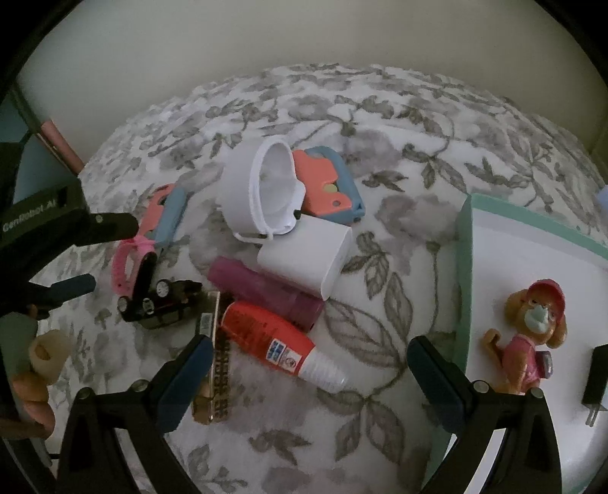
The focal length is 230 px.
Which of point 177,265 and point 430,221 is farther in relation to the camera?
point 177,265

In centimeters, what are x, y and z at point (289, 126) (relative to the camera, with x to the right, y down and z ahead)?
(-1.8, -13.9, 20.1)

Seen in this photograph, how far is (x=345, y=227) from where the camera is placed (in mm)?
129

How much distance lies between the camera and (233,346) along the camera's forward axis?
138 millimetres

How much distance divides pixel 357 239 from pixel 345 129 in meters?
0.11

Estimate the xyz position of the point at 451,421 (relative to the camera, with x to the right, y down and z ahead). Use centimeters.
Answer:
(5.1, 5.4, 5.8)

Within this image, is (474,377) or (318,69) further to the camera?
(318,69)

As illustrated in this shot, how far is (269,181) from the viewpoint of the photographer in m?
0.14

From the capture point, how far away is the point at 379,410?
0.11m

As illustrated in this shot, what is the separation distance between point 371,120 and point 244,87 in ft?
0.86

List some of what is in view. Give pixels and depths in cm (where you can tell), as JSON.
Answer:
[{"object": "black charger", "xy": [597, 380]}, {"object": "mint-rimmed white tray", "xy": [464, 266], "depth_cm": 11.5}, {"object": "floral bedspread", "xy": [380, 114], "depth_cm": 20.6}, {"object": "red glue bottle", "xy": [273, 339], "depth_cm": 11.6}]

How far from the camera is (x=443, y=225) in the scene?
0.479ft

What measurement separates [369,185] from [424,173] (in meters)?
0.05

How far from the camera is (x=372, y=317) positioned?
131mm

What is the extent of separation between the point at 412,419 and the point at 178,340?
0.16 metres

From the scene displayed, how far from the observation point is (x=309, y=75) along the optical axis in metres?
0.29

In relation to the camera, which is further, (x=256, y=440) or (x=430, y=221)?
(x=430, y=221)

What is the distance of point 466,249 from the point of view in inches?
4.47
